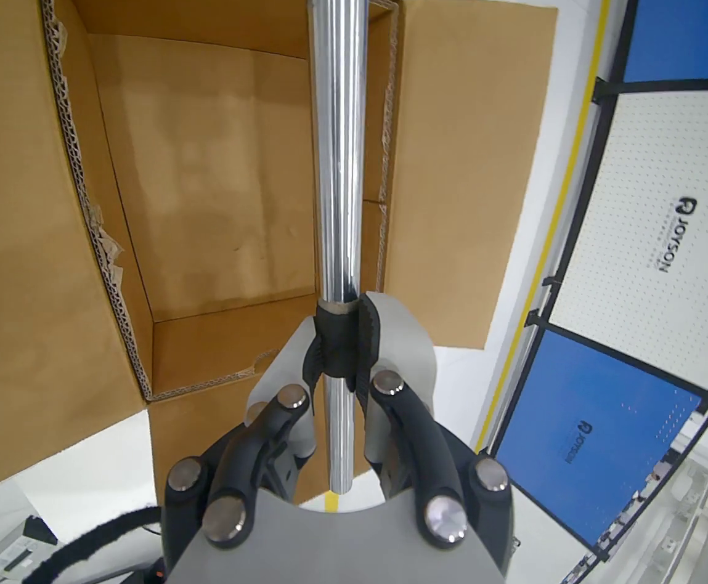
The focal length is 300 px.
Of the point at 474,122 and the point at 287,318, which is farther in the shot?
the point at 287,318

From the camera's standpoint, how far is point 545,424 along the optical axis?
2215 millimetres

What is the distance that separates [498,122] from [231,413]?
35.8cm

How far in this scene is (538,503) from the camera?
229.9cm

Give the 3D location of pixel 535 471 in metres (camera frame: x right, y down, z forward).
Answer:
(1.476, 1.485, 2.316)

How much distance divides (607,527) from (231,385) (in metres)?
2.914

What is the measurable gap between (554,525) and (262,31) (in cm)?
334.1

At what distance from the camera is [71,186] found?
157 millimetres

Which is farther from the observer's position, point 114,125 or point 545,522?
point 545,522

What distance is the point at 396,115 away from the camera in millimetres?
273

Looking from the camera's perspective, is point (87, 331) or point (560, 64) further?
point (560, 64)

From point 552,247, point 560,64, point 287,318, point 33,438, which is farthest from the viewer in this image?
point 552,247

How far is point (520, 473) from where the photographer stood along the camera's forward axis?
2436 millimetres

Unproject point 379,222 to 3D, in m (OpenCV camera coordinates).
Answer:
(0.024, -0.070, 0.317)

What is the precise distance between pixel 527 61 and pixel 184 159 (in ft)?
1.142

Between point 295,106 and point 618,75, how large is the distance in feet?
7.418

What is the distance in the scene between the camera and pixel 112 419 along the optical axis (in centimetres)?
20.9

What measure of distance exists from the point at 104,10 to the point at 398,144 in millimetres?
262

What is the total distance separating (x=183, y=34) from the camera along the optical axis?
266 mm

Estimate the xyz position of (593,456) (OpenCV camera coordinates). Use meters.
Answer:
(1.654, 1.147, 1.934)

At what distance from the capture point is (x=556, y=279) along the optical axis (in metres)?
2.086

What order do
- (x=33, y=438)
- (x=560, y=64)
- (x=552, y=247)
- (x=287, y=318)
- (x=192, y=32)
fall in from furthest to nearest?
(x=552, y=247), (x=560, y=64), (x=287, y=318), (x=192, y=32), (x=33, y=438)

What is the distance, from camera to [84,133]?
0.180 m
